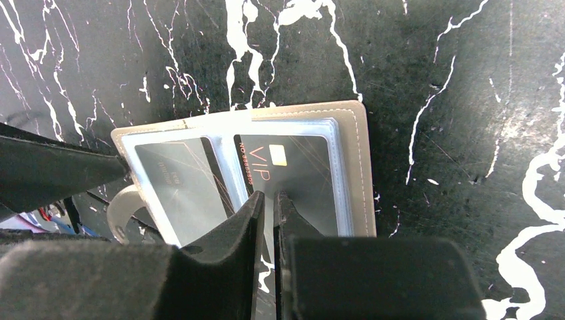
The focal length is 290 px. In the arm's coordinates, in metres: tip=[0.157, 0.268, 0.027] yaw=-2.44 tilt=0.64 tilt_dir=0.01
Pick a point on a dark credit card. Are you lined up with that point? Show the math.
Dark credit card: at (283, 160)
Where the gripper would land if lowered straight down: (282, 183)
Offset right in the picture ≈ 0.006 m
Offset up in the picture ≈ 0.020 m
Picture right, in the arm's axes = (cos(yaw), sin(yaw)) = (cos(-2.44), sin(-2.44)) = (-0.764, -0.645)
Picture up, in the arm's axes = (-sin(yaw), cos(yaw)) = (0.645, -0.764)
Move = offset right * picture right + offset up * picture up = 0.006 * (-0.764, -0.645) + 0.020 * (0.645, -0.764) = (0.008, -0.019) m
Target = tip + move = (0.157, 0.268) + (0.008, -0.019) = (0.165, 0.249) m
Length of the move = sqrt(0.008^2 + (-0.019)^2) = 0.021 m
Lined up (within 0.02 m)? 0.021 >= 0.02, so no
